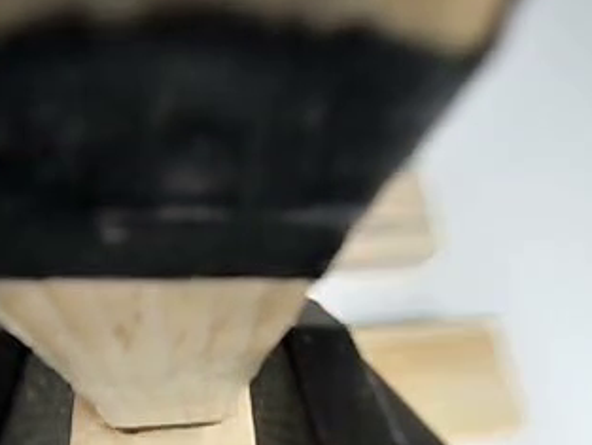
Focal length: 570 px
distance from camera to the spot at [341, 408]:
65 mm
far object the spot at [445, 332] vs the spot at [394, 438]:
the spot at [445, 332]
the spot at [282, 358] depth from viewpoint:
73 mm
